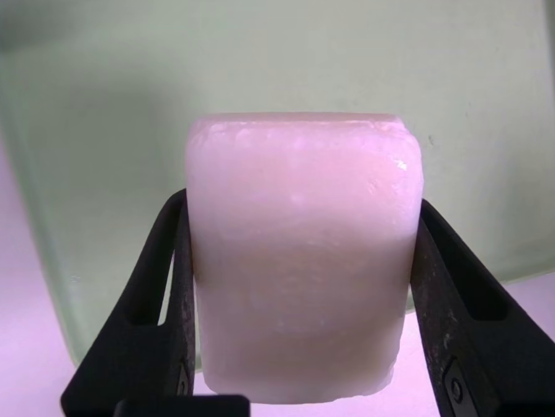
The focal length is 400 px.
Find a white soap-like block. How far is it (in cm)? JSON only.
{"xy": [305, 179], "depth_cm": 10.4}
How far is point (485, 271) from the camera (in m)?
0.095
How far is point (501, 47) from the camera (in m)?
0.285
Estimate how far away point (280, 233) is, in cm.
10.8
